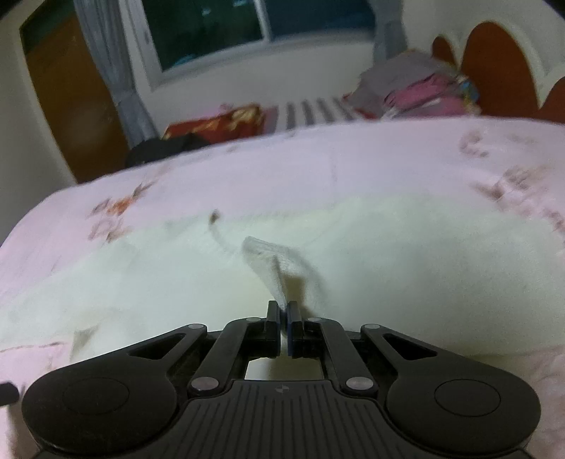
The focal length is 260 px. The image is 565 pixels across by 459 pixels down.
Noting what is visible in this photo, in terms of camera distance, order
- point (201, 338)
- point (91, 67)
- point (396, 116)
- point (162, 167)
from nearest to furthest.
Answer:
point (201, 338) → point (162, 167) → point (396, 116) → point (91, 67)

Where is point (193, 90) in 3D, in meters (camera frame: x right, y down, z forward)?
(-0.617, -1.067, 1.525)

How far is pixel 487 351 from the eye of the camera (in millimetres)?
122

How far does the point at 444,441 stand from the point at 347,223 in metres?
0.210

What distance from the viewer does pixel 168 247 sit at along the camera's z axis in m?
0.256

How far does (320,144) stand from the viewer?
14.22 inches

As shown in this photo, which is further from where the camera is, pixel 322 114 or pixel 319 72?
pixel 319 72

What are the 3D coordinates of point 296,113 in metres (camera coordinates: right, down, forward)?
(0.082, -0.752, 1.381)

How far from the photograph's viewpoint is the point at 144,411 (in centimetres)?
4.2

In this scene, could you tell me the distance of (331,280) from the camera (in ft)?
0.630

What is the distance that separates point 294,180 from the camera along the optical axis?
0.303 meters

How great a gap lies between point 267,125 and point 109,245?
4.019ft

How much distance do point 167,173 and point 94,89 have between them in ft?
6.288

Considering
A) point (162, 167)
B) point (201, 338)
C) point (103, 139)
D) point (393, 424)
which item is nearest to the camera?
point (393, 424)

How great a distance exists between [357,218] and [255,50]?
1.718 metres

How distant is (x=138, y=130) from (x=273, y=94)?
0.985 m

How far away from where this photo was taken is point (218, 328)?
178mm

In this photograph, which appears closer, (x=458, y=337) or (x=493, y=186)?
(x=458, y=337)

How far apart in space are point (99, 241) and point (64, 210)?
0.257 meters

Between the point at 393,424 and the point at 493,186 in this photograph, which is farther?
the point at 493,186

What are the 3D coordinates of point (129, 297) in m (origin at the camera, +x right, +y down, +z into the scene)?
(-0.145, 0.050, 0.215)

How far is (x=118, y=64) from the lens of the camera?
1208mm

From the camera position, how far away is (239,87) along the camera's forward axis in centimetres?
153.3
